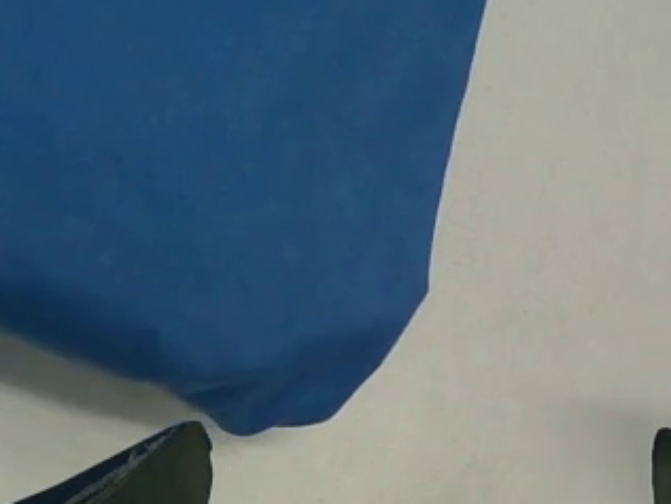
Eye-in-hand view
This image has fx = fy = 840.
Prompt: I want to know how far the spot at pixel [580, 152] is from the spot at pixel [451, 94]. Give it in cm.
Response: 19.6

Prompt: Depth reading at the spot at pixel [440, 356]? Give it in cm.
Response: 46.3

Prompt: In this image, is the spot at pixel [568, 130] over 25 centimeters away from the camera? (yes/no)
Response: yes

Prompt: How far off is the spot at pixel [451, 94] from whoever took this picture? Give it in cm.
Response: 40.4

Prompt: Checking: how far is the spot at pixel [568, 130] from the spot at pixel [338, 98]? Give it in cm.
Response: 25.0

